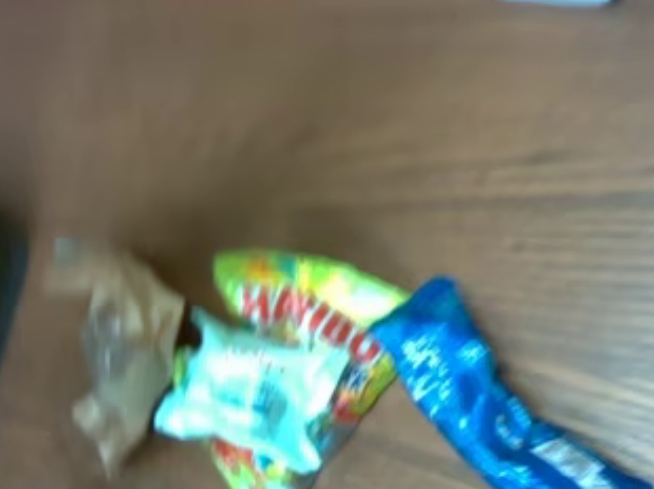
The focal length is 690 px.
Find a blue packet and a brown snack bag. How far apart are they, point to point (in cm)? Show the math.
Blue packet: at (560, 483), depth ~ 35.3 cm
Brown snack bag: at (131, 323), depth ~ 47.7 cm
Difference in the image plane ~ 28.8 cm
Depth difference = 47.7 - 35.3 = 12.4 cm
Straight-line distance = sqrt(difference in the image plane**2 + depth difference**2) = sqrt(28.8**2 + 12.4**2) = 31.4 cm
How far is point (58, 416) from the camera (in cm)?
59.0
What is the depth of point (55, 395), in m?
0.594
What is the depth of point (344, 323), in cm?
42.3
